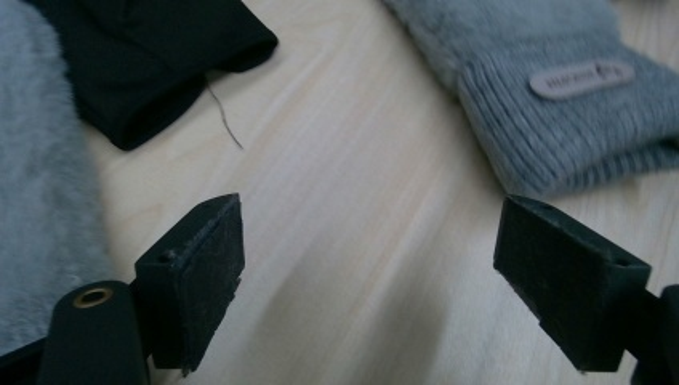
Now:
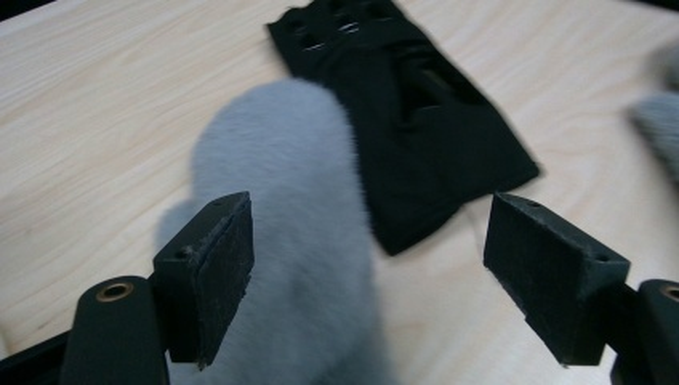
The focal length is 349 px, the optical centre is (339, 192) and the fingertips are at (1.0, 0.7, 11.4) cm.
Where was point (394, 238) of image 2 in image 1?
[114, 128]
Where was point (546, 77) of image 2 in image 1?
out of view
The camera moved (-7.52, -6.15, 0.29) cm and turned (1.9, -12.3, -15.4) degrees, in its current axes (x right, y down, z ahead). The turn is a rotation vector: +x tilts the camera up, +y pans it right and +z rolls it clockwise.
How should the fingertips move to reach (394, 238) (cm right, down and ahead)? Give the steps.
In image 1: (114, 128)
Lens distortion: small
Corrected for the turn = (114, 128) rotated by (-1.9, 12.3, 15.4) degrees = (229, 103)
Disparity in x = 229 - 394 = -165 px
Pixels from centre = 229 - 339 = -110 px
Depth = (focal length × move right - pixels from centre × move ahead) / disparity = (349 × (-7.52) - (-110) × 0.29) / (-165) = (-2624.48 - (-31.9)) / (-165) = -2592.58 / (-165) = 15.7 cm
Right of the camera = (x - centre x) × depth / focal length = (394 - 339) × 15.7 / 349 = 2.5 cm
Down from the camera = (y - centre y) × depth / focal length = (238 - 192) × 15.7 / 349 = 2.1 cm
Offset = (right, down, depth) - fingertips = (2.5, 2.1, 15.7) - (1.0, 0.7, 11.4) = (1.5, 1.4, 4.3) cm
Between the fingers? no
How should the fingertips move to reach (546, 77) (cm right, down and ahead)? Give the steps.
In image 1: out of view, so can't triangulate
Depth by eye ≈ 22.3 cm
Right of the camera ≈ 13.4 cm
Down from the camera ≈ -7.4 cm
Offset = (right, down, depth) - fingertips = (13.4, -7.4, 22.3) - (1.0, 0.7, 11.4) = (12.4, -8.1, 10.9) cm
Between the fingers? no
